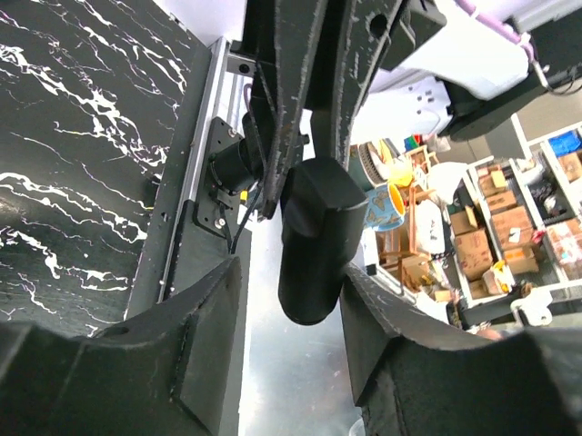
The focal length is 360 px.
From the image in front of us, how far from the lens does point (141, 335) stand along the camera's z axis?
70 mm

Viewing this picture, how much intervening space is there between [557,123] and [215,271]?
4585 millimetres

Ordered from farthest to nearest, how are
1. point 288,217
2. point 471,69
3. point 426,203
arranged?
point 426,203 → point 471,69 → point 288,217

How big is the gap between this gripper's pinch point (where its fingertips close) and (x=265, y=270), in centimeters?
39.8

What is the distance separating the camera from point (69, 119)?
36.4 cm

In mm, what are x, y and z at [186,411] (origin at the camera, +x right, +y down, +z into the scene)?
(-23, 42, 77)

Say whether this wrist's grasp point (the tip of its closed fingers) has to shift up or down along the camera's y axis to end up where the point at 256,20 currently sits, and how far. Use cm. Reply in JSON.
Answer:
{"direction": "up", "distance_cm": 11.4}

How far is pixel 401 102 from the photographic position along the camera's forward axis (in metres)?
0.43

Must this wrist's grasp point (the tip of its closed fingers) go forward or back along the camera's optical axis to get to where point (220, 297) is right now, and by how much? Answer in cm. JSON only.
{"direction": "back", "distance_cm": 4.1}

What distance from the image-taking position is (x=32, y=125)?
1.087ft

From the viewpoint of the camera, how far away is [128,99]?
43.6 cm

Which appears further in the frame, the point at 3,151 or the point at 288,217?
the point at 3,151

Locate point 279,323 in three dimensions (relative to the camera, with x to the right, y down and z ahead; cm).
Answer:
(-1.9, 15.1, 52.2)

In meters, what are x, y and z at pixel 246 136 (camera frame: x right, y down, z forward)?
(-0.058, -0.109, 0.456)

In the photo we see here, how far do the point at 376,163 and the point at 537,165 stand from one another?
12.637 feet

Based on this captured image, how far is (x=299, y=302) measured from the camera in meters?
0.13

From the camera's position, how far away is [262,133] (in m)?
0.17

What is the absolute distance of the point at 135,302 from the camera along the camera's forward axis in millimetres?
361

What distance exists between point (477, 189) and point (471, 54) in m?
4.13

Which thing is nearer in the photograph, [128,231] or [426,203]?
[128,231]

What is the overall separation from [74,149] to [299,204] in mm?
341

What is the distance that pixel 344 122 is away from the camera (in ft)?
0.46

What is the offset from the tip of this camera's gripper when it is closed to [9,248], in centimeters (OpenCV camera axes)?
(-22.8, 0.3, 13.6)

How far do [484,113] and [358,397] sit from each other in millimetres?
412

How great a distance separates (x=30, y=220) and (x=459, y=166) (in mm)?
4151

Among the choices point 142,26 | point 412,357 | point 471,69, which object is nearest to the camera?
point 412,357
